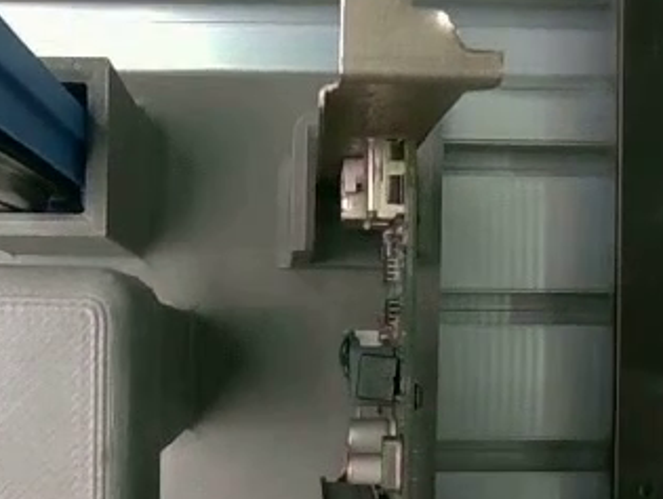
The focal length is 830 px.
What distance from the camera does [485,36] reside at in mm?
230

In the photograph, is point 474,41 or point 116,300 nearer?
point 116,300

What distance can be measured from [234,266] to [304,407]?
4.1 cm

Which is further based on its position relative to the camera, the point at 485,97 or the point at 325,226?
the point at 485,97

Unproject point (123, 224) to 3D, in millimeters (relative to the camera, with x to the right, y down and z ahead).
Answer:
(-47, -6, 189)

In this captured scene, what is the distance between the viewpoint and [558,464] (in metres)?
0.219

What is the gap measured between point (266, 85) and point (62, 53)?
0.056 meters

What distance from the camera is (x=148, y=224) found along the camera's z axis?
210 millimetres

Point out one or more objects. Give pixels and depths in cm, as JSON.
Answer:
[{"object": "gpu", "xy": [386, 449], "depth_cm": 14.2}]

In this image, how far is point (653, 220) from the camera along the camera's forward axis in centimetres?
21.0

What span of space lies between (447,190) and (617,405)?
7.1 centimetres

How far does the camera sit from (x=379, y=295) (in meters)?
0.217

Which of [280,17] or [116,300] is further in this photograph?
[280,17]

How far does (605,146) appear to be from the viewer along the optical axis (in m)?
0.226

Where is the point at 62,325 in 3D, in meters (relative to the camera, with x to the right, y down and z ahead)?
(-0.025, 0.007, 0.075)

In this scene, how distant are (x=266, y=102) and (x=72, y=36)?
5.5cm

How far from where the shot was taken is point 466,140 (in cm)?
22.7

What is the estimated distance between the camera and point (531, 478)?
0.218 meters
